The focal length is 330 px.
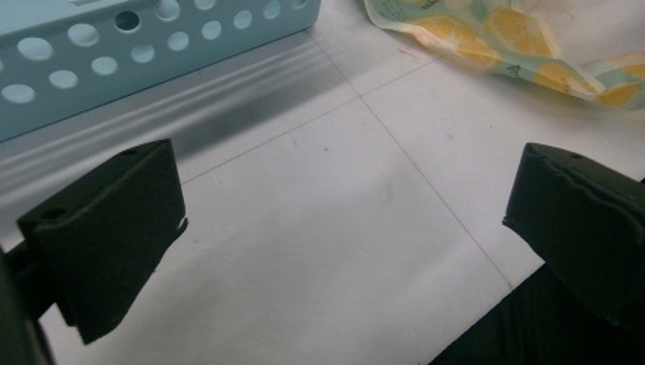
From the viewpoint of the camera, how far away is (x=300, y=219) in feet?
0.447

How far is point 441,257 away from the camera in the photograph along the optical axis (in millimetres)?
136

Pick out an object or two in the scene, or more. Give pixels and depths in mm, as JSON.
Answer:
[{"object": "basket wall", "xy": [152, 46], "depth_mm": 133}]

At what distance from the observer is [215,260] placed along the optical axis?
12.6 cm

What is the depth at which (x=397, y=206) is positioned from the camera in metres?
0.144

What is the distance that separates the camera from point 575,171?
6.7 cm

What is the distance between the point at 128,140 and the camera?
14.1 centimetres

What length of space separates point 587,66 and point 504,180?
3.61 inches

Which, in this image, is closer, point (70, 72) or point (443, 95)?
point (70, 72)

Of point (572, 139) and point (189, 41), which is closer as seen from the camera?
point (189, 41)

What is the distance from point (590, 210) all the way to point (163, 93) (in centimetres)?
16.1

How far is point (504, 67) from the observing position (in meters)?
0.181

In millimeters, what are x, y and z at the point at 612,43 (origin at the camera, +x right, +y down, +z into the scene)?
(177, -85, 201)

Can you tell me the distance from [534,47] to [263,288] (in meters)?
0.194

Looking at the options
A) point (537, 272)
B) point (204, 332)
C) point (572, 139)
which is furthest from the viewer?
point (572, 139)

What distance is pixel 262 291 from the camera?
4.86 inches

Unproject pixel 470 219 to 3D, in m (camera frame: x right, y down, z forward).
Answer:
(0.065, 0.016, 0.145)
